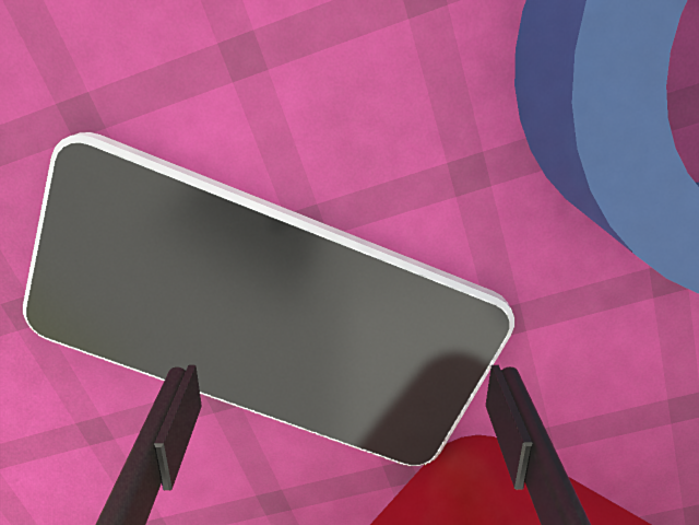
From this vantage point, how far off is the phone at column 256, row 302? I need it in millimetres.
176 mm
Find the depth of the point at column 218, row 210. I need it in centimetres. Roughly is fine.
16 cm
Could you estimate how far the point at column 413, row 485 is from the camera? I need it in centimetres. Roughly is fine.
21 cm
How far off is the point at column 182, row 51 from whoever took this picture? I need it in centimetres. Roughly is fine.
16 cm
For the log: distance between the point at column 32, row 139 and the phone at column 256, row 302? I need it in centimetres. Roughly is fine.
9 cm
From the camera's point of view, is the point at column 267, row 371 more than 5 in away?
Yes
